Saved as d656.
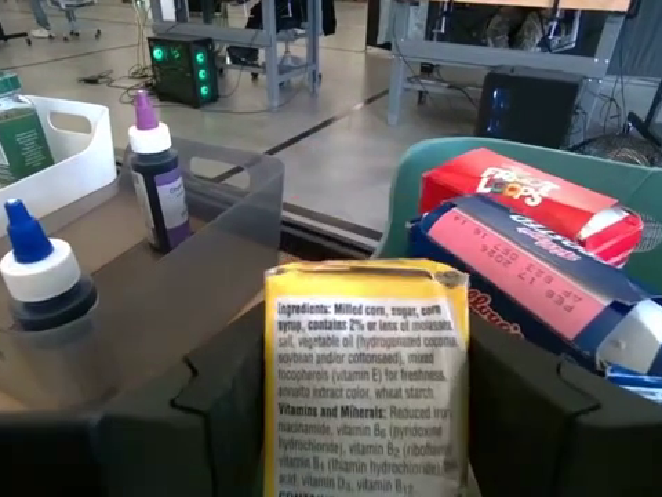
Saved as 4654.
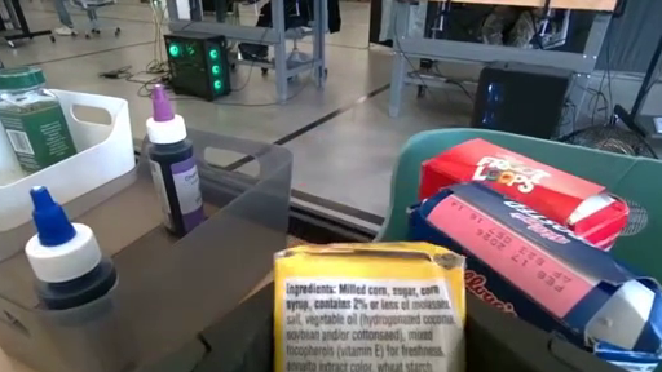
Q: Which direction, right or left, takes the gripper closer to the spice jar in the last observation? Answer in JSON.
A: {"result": "left"}
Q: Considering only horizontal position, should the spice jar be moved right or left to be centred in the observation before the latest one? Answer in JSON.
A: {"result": "right"}
